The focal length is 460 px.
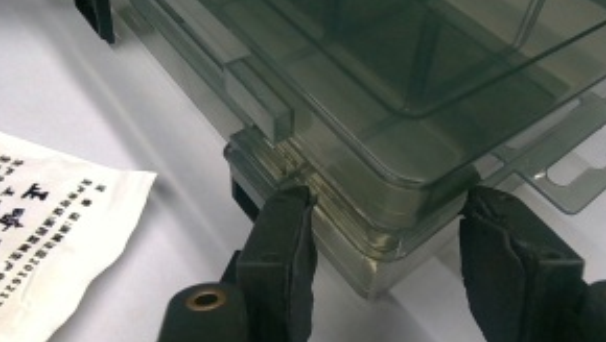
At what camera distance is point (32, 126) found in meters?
0.168

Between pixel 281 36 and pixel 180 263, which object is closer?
pixel 180 263

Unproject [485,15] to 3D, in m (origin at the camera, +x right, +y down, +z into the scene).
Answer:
(0.081, -0.068, 0.195)

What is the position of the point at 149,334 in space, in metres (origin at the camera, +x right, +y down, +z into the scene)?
(-0.040, 0.043, 0.122)

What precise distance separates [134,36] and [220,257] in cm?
11.0

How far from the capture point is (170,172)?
15.5 cm

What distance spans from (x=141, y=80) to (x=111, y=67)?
0.014 m

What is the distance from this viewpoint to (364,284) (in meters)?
0.110

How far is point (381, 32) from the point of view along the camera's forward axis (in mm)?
194

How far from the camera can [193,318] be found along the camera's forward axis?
64 mm

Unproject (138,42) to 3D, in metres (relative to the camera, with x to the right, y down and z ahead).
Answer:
(-0.066, -0.052, 0.194)

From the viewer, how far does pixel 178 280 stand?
132 millimetres

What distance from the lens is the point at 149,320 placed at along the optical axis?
0.125m

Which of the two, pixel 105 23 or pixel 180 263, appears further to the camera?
pixel 105 23

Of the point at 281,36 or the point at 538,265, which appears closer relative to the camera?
the point at 538,265

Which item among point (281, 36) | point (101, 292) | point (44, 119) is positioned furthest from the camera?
point (281, 36)

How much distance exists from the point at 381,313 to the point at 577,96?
0.244 feet

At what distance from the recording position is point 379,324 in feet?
0.400

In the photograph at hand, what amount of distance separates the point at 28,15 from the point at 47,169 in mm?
88

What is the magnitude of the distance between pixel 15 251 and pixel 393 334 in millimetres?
110

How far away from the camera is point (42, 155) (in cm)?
16.0

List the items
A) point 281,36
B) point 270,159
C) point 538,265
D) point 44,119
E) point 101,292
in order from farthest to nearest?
point 281,36, point 44,119, point 101,292, point 270,159, point 538,265
